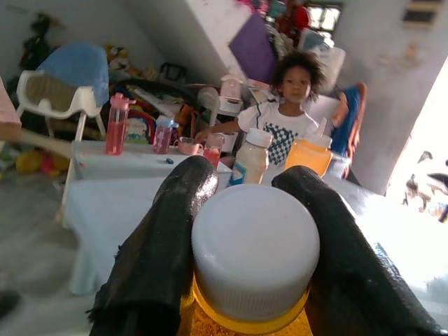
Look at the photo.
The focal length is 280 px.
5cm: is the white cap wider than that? Nope
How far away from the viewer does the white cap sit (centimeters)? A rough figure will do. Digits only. 6
